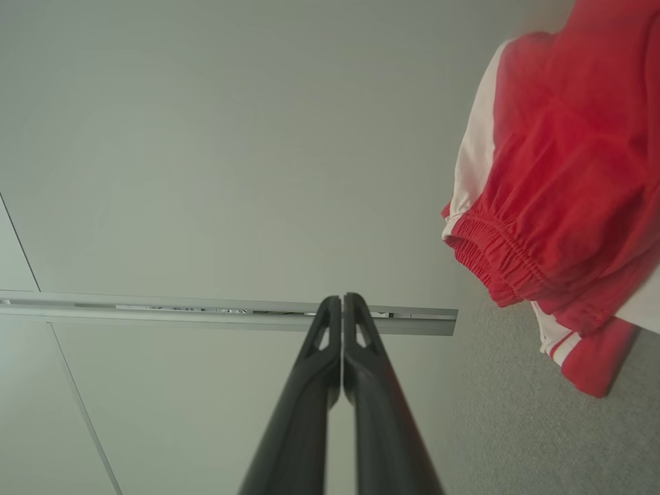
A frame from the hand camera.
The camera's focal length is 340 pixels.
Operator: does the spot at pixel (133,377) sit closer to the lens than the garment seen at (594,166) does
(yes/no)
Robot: no
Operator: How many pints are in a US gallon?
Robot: 8 pints
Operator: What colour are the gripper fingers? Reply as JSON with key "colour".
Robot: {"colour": "black"}
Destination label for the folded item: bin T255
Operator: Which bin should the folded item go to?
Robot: It should go to bin T255.
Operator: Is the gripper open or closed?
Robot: The gripper is closed.
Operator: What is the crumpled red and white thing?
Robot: A piece of clothing
